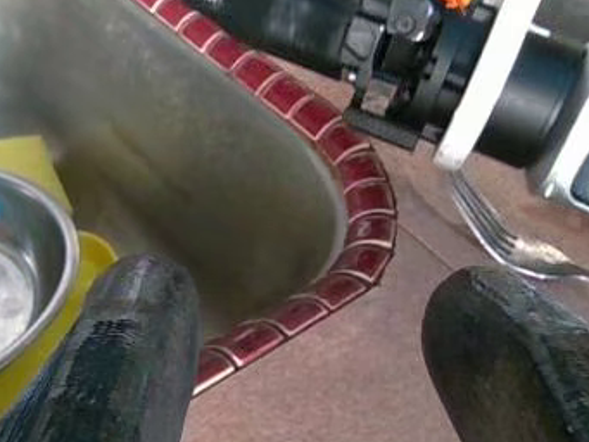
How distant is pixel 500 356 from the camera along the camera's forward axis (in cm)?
8.4

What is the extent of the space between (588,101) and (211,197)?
0.189 m

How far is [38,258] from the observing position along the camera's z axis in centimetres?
29.8

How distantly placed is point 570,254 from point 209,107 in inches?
6.87

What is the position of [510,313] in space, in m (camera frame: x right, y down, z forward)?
(0.027, 0.011, 0.087)

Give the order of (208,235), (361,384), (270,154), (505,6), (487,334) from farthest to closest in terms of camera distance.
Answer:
1. (208,235)
2. (270,154)
3. (505,6)
4. (361,384)
5. (487,334)

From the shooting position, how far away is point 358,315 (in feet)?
0.693

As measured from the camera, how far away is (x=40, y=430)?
0.206 feet

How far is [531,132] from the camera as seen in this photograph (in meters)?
0.233

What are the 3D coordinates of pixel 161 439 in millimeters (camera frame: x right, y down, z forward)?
(-14, 23, 74)

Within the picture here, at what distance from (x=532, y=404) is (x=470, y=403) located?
1.9 cm

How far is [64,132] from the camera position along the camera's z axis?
41.8 cm

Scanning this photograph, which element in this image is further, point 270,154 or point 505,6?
point 270,154

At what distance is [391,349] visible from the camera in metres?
0.205

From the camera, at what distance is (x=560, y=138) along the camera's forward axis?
23.0 cm

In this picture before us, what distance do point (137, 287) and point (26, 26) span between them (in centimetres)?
35.8

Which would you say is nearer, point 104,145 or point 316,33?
point 316,33

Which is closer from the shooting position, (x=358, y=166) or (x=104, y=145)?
(x=358, y=166)

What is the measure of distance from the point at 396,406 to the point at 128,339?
12.8 centimetres

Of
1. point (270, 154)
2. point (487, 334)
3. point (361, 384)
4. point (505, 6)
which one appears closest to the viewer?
point (487, 334)

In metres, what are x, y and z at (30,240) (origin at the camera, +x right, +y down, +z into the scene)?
(-0.117, 0.009, 0.304)

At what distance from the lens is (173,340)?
8.4cm

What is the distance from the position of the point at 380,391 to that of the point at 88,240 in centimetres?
18.9
